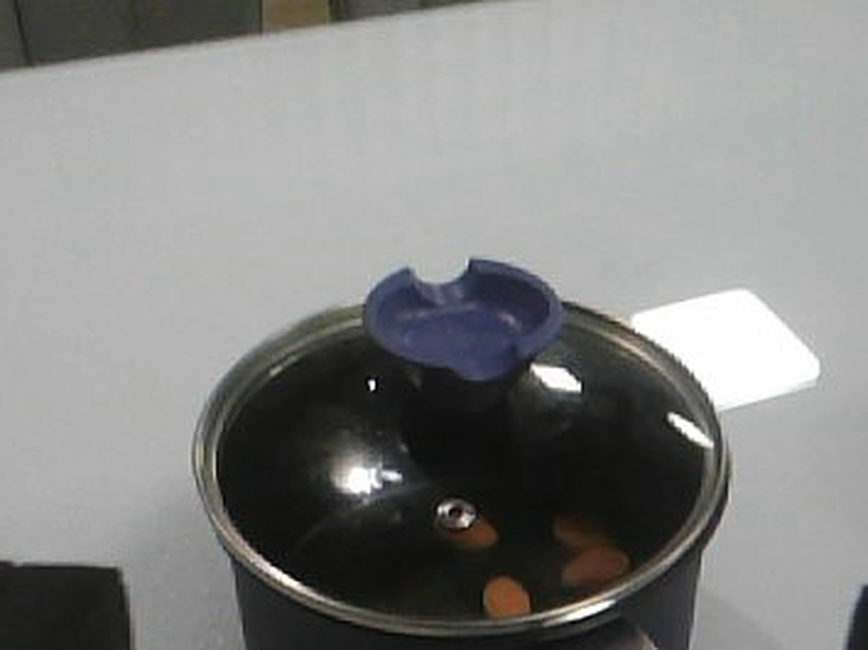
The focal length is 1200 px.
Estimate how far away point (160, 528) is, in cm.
48.0
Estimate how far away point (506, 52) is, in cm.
87.2
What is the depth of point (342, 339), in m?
0.441
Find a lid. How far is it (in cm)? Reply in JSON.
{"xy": [464, 383], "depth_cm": 34.8}
